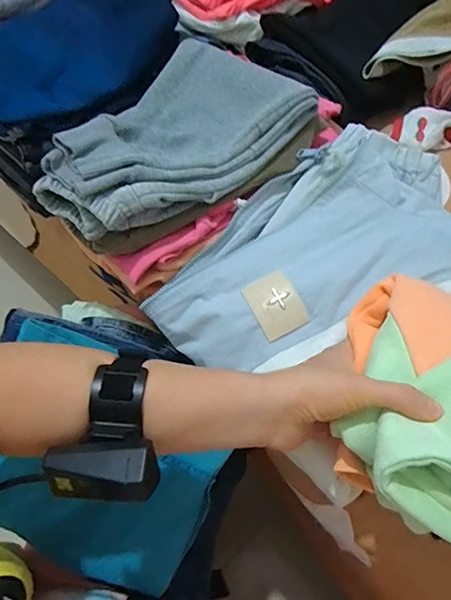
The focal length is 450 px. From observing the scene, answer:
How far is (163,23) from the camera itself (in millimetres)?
568

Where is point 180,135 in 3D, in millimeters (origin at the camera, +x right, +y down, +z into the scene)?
(-49, -182, 508)

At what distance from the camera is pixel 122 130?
0.485 metres

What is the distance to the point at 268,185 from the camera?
498 millimetres

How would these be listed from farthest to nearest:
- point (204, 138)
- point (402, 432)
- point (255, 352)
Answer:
point (204, 138), point (255, 352), point (402, 432)

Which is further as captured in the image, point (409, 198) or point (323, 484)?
point (409, 198)

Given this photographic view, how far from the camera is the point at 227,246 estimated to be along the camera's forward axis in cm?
47.6

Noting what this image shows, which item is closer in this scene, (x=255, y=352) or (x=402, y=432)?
(x=402, y=432)

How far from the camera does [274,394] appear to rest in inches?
11.95

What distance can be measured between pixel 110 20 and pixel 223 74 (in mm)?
196

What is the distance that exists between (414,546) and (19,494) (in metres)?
0.356

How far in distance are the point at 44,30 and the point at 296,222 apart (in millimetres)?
459

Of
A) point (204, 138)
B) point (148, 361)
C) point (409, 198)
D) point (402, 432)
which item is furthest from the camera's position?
point (204, 138)

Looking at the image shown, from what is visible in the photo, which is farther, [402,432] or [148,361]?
[148,361]

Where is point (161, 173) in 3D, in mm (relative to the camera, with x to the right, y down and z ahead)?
(-62, -123, 446)

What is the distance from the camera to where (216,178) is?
0.470 m

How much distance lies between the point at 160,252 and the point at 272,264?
115mm

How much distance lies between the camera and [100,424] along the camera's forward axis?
303 millimetres

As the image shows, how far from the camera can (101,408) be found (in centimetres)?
30.1

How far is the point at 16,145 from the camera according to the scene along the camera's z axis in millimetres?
529

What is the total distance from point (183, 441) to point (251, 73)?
1.398 feet

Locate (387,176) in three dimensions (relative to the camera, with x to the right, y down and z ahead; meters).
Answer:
(0.164, -0.124, 0.457)

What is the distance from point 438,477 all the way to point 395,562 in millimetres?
135
